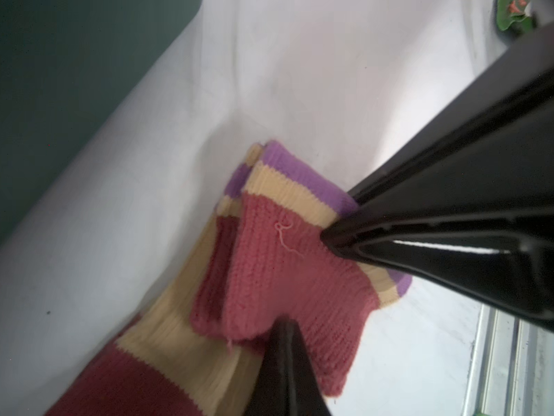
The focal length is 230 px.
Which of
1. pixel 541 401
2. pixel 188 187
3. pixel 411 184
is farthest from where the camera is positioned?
pixel 541 401

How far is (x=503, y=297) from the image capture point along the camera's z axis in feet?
0.22

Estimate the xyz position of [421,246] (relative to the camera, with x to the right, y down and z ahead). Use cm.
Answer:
(5.2, 1.3, 8.2)

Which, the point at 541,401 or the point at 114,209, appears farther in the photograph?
the point at 541,401

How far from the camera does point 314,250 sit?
3.66 inches

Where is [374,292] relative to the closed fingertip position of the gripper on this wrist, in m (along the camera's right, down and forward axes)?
(0.040, -0.014, 0.006)

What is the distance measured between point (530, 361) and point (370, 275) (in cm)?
19.0

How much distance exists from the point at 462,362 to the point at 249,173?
180mm

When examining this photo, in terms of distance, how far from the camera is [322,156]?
0.14 metres

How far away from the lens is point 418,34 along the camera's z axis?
0.19 meters

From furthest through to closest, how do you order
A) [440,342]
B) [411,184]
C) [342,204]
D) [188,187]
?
[440,342]
[188,187]
[342,204]
[411,184]

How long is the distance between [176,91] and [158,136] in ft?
0.08

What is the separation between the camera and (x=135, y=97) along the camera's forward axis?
106mm

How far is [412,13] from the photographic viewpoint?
19.5 centimetres

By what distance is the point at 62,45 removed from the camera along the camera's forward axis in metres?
0.06

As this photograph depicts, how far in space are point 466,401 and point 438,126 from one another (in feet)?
0.57

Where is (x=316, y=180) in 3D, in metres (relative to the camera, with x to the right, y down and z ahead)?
(0.015, -0.010, 0.085)

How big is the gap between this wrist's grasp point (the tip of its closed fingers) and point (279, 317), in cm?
1.2

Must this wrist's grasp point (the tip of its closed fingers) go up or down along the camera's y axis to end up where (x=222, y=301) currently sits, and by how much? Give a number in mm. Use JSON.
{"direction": "up", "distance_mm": 19}

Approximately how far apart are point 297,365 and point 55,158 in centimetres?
10.1

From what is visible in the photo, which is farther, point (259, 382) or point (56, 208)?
point (56, 208)

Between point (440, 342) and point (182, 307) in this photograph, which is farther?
point (440, 342)

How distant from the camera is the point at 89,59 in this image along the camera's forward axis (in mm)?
69

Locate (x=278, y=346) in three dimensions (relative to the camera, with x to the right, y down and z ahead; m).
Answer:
(0.001, 0.043, 0.078)

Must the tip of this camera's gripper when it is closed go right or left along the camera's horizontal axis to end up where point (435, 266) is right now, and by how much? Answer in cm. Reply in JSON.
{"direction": "right", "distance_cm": 5.1}

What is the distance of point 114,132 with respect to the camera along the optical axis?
0.10m
